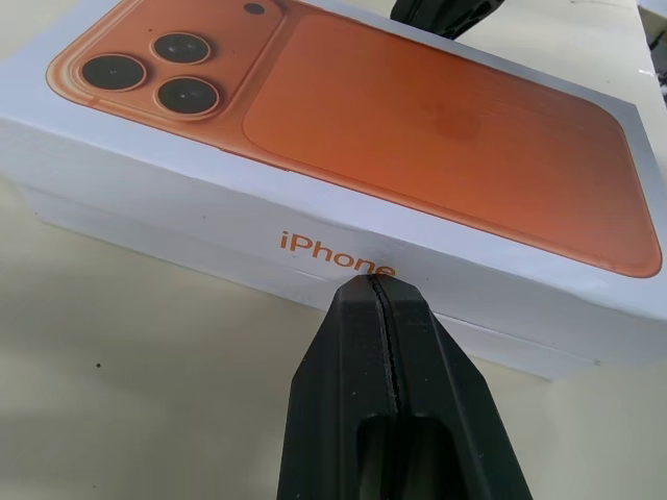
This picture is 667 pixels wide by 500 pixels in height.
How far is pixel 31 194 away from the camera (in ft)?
0.361

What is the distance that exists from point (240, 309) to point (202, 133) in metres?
0.055

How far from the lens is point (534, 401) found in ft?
0.423

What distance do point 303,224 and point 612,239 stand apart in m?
0.075

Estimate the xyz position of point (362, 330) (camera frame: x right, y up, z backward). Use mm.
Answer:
(5, -13, -68)

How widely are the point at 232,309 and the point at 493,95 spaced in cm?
10.3

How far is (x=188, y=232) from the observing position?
104mm

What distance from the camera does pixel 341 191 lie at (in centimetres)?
8.9

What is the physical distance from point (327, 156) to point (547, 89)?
0.088 metres

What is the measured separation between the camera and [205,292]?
0.125 m

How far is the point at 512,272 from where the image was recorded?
8.6cm

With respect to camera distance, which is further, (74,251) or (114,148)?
(74,251)

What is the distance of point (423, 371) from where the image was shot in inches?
2.45

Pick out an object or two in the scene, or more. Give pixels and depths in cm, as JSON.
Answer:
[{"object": "white box", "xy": [156, 241], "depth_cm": 11.6}, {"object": "orange lettering", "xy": [337, 250], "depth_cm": 9.4}]

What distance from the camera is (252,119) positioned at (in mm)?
96

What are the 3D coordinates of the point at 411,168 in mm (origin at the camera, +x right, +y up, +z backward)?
(18, 20, -98)
